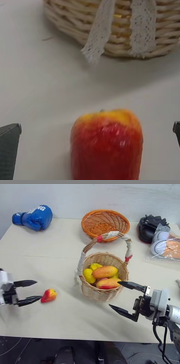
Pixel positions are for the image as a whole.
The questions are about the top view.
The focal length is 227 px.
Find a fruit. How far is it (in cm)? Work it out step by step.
Location: (106, 161)
Edge pixels: (71, 166), (140, 166)
Apparent size = 140 − 71 = 69 px
Real size ≈ 4.1 cm
Distance from the camera = focal length × real size / apparent size = 227 × 4.1 / 69 = 13.5 cm
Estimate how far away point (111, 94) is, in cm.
20.7
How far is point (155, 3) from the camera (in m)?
0.195
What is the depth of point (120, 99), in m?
0.204
